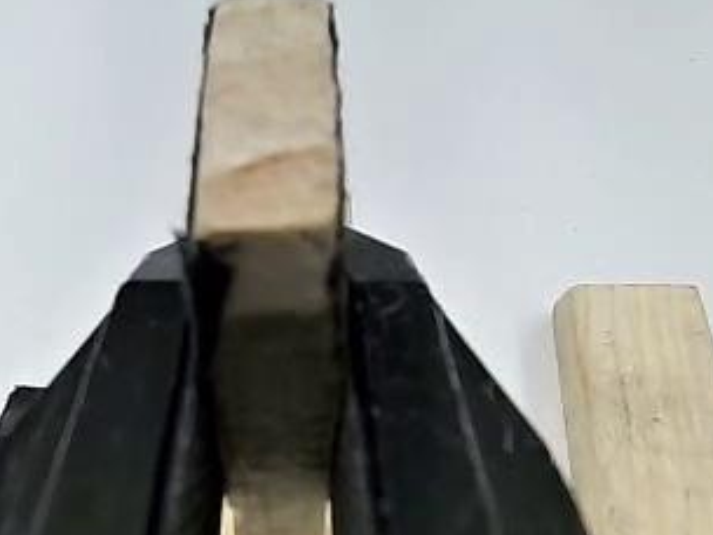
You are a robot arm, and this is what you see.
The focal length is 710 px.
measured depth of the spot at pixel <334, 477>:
3 inches
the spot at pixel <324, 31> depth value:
3 inches
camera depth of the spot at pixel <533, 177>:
9 inches
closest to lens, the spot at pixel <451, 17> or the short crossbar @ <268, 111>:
The short crossbar @ <268, 111>
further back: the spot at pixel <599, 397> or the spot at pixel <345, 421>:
The spot at pixel <599, 397>
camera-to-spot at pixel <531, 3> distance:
12 inches
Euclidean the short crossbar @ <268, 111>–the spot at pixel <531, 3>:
10 inches
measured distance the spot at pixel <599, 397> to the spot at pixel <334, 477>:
5 inches
